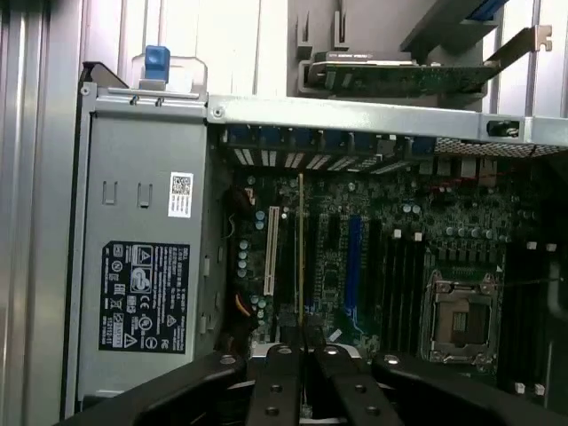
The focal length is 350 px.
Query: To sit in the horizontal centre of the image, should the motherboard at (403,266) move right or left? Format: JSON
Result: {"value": "left"}
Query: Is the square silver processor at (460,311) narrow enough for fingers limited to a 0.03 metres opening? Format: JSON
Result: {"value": false}
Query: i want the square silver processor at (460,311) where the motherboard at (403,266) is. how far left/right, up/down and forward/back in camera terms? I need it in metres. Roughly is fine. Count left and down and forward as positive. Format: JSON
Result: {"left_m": 0.06, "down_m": -0.05, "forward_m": 0.00}
